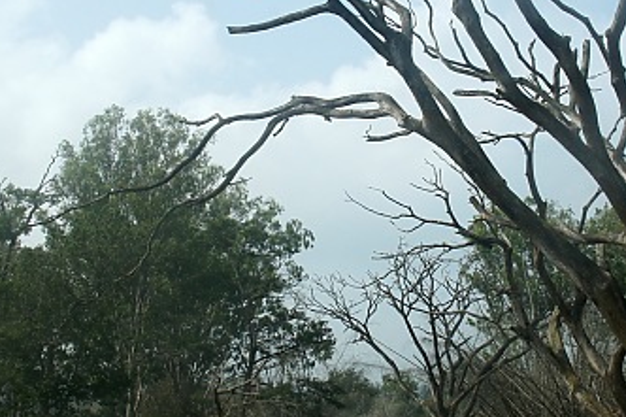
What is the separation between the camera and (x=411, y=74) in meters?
16.8

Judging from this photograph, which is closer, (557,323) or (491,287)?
(557,323)

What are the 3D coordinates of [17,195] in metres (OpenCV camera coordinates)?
(-9.91, -0.46, 38.84)

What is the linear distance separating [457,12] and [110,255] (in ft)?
99.6

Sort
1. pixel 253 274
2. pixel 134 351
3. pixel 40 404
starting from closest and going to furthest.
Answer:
1. pixel 40 404
2. pixel 134 351
3. pixel 253 274

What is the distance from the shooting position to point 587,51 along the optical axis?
20627 mm

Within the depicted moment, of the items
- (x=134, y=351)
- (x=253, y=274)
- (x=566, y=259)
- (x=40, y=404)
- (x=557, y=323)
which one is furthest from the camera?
(x=253, y=274)

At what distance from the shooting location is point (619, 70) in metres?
17.3

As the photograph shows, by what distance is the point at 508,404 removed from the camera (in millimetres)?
51516

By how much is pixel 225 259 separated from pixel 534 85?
43.2 metres

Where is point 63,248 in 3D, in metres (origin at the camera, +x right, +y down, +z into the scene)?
(-9.43, 1.49, 43.69)

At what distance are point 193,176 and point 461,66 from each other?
3821 cm

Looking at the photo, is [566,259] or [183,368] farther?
[183,368]

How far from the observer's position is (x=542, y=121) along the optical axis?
17327 mm

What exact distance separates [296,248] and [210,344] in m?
7.45

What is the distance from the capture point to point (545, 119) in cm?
1729

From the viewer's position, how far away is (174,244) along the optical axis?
184 feet

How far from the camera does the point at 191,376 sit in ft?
198

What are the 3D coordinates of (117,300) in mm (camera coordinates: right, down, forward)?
(-8434, 3989, 50016)

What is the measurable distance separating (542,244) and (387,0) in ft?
14.7

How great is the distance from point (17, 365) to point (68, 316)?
309 cm

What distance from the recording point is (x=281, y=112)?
18.0 metres

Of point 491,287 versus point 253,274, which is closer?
point 491,287
